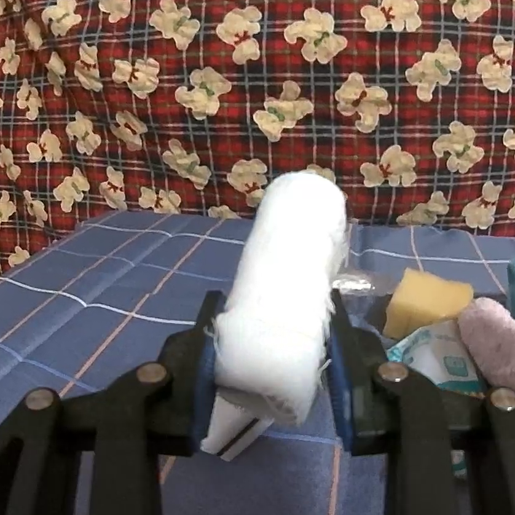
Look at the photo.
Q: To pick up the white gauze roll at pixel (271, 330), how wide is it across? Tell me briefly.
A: The real-world width of the white gauze roll at pixel (271, 330) is close to 0.028 m.
